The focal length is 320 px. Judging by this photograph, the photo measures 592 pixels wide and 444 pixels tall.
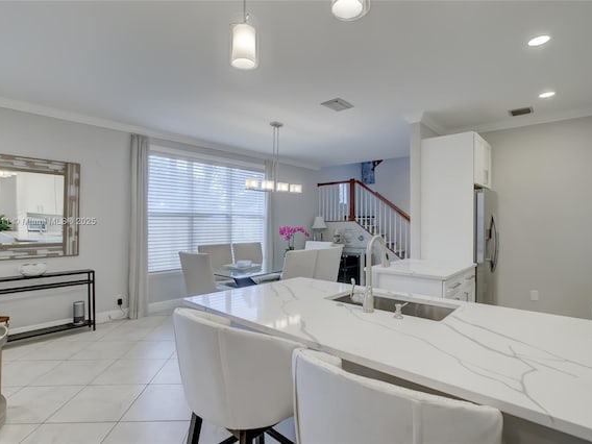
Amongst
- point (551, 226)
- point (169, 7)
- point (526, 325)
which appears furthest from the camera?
point (551, 226)

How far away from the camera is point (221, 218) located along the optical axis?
5.39 meters

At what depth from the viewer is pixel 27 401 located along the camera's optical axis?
226 centimetres

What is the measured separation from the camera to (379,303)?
74.2 inches

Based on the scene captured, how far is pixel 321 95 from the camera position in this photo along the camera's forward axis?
3.11 metres

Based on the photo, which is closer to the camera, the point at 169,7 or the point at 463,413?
the point at 463,413

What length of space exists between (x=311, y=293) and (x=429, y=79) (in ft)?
7.06

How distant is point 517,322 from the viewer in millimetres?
1391

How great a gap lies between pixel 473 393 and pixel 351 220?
568cm

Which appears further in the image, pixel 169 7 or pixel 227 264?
pixel 227 264

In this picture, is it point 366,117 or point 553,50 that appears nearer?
point 553,50

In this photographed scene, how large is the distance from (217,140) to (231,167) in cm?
71

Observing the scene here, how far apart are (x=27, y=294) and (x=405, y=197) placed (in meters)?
6.72

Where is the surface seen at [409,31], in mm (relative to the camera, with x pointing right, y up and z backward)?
(744, 1251, -2072)

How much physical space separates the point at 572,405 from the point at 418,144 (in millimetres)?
3299

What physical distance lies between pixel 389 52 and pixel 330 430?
7.93 ft

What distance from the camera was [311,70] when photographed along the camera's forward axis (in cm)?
259

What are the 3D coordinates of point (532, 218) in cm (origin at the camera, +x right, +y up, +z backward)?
(288, 4, -384)

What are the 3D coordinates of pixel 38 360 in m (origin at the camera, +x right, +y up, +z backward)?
(-2.41, -1.29, -2.95)

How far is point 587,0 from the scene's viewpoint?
1.79 meters

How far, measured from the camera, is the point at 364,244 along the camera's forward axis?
6.18 meters

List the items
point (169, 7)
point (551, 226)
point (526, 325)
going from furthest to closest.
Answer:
point (551, 226) > point (169, 7) > point (526, 325)

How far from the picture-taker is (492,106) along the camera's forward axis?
11.2 feet
